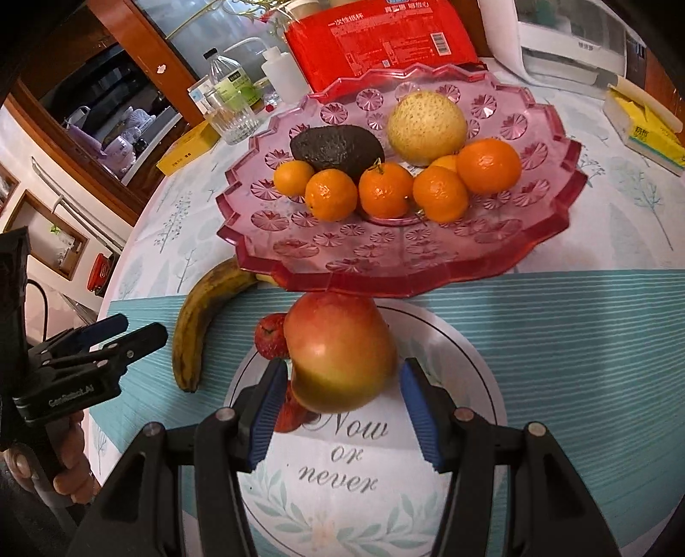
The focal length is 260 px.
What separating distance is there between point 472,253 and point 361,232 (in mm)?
99

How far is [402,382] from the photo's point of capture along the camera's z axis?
0.11 m

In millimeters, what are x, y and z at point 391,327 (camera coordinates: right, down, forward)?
(31, 21, 165)

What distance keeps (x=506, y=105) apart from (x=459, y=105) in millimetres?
52

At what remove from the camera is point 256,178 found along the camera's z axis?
0.671 feet

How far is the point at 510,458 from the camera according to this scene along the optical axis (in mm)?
61

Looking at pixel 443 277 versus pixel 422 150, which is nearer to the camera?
pixel 443 277

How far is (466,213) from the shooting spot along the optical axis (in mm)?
159

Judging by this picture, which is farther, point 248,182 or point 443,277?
point 248,182

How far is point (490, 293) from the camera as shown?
15.0 centimetres

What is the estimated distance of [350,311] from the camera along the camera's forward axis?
114 mm

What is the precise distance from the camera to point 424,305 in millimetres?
164

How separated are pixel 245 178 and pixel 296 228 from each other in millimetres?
73

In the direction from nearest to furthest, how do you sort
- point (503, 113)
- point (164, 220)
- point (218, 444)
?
point (218, 444), point (503, 113), point (164, 220)

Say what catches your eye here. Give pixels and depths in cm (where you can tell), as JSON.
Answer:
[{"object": "pink bowl", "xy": [385, 266]}, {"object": "banana", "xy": [201, 317], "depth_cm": 20.3}, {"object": "apple", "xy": [338, 349], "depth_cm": 10.9}]

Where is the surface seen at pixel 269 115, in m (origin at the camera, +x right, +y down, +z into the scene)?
(-0.144, -0.352, 0.410)

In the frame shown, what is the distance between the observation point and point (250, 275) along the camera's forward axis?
0.20 meters

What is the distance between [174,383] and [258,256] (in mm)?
183
